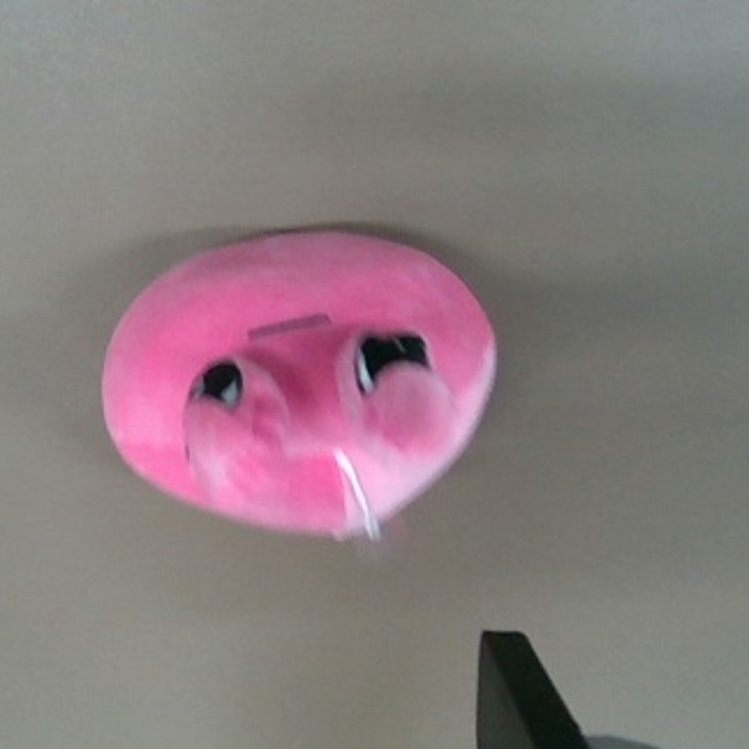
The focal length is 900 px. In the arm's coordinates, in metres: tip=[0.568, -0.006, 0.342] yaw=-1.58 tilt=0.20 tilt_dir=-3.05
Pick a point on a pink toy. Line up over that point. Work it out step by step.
Pink toy: pixel (297, 380)
Where the gripper would land: (233, 370)
Offset right in the picture ≈ 0.025 m
Offset up in the picture ≈ -0.010 m
Picture right, in the arm's axes = (cos(yaw), sin(yaw)) = (cos(-1.58), sin(-1.58)) = (-0.009, -1.000)
Picture up, in the arm's axes = (-sin(yaw), cos(yaw)) = (1.000, -0.009)
Move = offset right * picture right + offset up * picture up = 0.025 * (-0.009, -1.000) + (-0.010) * (1.000, -0.009) = (-0.010, -0.025) m
Target = tip + move = (0.568, -0.006) + (-0.010, -0.025) = (0.558, -0.031) m
Length of the move = sqrt((-0.010)^2 + (-0.025)^2) = 0.027 m
Lined up already (within 0.02 m)? 0.027 >= 0.02, so no
